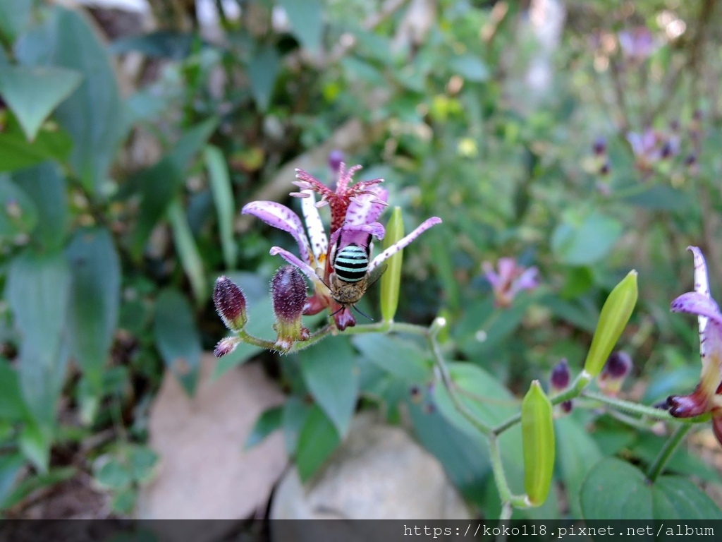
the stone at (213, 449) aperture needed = 81 mm
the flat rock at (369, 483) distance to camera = 312 mm
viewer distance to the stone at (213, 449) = 365 mm
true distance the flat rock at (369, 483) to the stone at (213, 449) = 105 mm
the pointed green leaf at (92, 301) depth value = 323 mm
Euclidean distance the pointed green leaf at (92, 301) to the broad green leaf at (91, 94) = 108 mm
